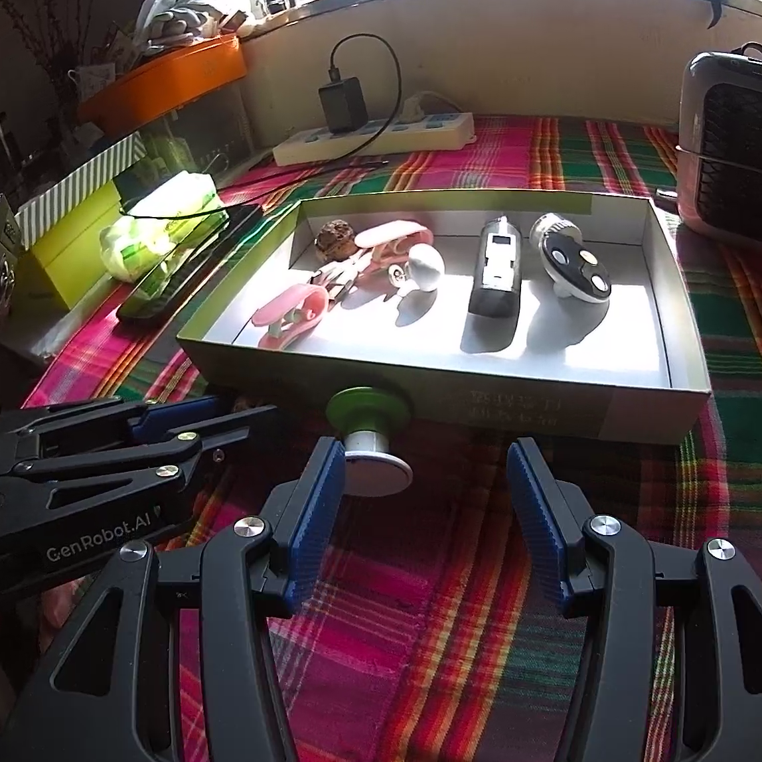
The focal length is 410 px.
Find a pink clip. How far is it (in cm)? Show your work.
Position in the image: (301, 304)
Edges: (277, 297), (303, 333)
Apparent size = sqrt((303 - 277)^2 + (333 - 297)^2) = 44 px
True size: about 2.4 cm
Distance from the camera = focal length * true size / apparent size = 410 * 2.4 / 44 = 22.4 cm
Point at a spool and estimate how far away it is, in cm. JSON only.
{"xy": [364, 415], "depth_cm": 14.8}
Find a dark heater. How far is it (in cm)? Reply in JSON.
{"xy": [744, 154], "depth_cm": 17.1}
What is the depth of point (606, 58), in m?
0.38
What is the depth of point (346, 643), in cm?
11.1
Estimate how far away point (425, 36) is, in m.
0.43
